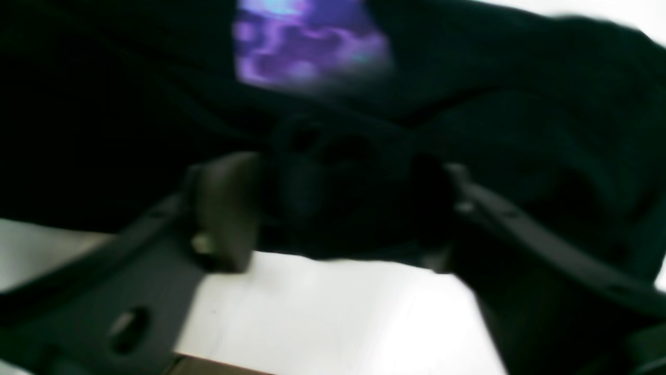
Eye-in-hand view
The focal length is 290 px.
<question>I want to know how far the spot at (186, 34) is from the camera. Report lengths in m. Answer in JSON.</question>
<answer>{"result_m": 0.154}</answer>
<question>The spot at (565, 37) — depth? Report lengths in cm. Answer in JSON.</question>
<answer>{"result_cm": 16.9}</answer>
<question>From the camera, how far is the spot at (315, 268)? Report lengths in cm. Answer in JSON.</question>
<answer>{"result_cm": 17.7}</answer>
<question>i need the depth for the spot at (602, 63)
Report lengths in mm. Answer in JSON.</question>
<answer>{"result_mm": 173}</answer>
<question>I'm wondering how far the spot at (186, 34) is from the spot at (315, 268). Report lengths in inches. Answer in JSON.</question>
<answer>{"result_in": 6.0}</answer>
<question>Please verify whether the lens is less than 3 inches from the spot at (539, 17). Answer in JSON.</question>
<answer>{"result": false}</answer>
